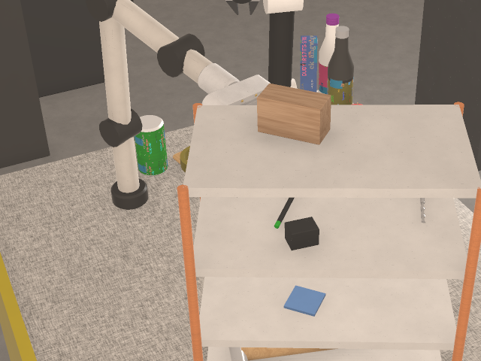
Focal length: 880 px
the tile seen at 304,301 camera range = 5 feet
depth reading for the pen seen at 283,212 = 4 feet
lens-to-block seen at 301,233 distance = 4 feet
